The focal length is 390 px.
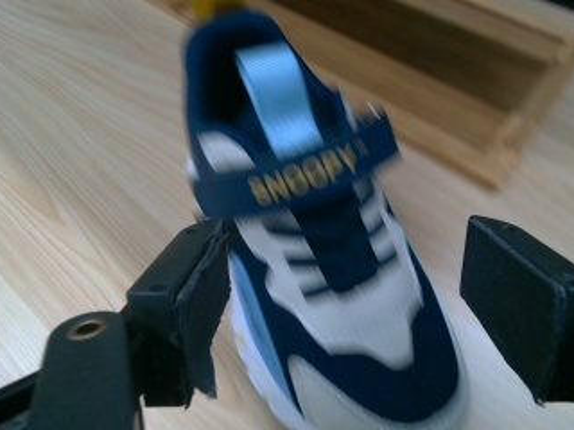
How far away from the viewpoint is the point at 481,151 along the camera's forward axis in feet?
0.874

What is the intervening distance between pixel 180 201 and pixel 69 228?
64 millimetres

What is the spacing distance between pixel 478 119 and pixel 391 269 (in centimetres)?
19.6

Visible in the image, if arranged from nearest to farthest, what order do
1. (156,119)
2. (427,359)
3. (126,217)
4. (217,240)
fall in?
(217,240)
(427,359)
(126,217)
(156,119)

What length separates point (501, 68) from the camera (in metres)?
0.319

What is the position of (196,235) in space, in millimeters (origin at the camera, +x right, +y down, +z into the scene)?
(-20, 5, 89)

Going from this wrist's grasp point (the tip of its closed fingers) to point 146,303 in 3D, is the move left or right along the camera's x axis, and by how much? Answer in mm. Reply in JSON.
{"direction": "left", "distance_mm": 40}

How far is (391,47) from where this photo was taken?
0.336m

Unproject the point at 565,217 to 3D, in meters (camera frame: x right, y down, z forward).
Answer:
(0.178, 0.002, 0.236)

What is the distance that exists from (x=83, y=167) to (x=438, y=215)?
0.231m

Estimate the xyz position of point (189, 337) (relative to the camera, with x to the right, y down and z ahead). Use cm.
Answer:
(-1.7, 2.2, 7.0)

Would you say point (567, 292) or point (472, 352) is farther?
point (472, 352)

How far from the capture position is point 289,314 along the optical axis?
147 mm

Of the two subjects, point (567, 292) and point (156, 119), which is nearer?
point (567, 292)

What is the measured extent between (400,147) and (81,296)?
0.712 ft

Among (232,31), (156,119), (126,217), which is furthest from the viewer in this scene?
(156,119)

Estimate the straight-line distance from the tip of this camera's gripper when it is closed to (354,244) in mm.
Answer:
34

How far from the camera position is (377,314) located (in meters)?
0.143

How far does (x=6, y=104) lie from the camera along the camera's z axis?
11.67 inches

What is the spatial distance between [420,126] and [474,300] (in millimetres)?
214

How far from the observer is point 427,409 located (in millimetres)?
131

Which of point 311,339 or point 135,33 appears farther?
point 135,33

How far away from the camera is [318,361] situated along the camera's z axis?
0.142 m

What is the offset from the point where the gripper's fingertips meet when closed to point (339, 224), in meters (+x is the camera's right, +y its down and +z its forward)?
(0.003, -0.003, 0.031)

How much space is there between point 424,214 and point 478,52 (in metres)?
0.190

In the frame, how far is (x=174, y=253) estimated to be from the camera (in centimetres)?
8.0

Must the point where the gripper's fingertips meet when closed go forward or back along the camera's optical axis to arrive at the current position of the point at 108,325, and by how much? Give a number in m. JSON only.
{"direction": "back", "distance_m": 0.046}
